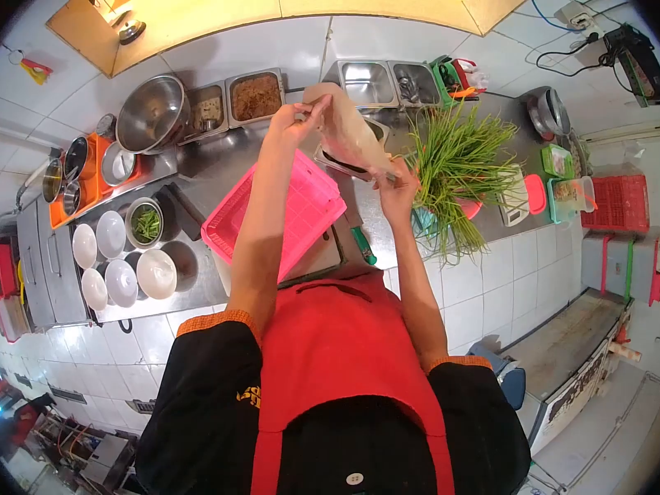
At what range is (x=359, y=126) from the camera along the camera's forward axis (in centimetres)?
41.4

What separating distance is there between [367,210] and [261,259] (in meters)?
0.444

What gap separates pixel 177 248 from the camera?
0.725m

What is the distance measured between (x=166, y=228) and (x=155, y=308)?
284 mm

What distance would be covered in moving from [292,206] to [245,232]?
0.323 m

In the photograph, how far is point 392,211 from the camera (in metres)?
0.473

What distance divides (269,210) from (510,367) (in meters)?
1.963

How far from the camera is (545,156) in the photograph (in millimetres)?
813

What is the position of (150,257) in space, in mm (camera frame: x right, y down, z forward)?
(-543, 28, 630)

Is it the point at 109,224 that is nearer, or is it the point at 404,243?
the point at 404,243

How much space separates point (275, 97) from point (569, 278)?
3.200m

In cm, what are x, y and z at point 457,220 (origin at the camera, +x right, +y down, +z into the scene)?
(33.6, -7.2, 60.6)

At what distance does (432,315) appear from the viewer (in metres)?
0.436

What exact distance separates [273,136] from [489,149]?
1.839 feet

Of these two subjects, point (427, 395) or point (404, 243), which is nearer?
point (427, 395)

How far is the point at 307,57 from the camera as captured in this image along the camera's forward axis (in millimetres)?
624

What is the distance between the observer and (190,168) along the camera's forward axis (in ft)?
2.149

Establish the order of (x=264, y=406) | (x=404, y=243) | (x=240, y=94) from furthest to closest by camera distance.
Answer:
(x=240, y=94), (x=404, y=243), (x=264, y=406)

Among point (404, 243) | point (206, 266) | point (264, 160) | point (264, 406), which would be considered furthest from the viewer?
point (206, 266)

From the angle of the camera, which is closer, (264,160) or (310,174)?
(264,160)

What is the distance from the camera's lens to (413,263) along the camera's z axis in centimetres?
47.0

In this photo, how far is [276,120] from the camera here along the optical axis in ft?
1.332

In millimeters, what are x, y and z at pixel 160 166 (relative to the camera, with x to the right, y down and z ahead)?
(-523, -254, 628)
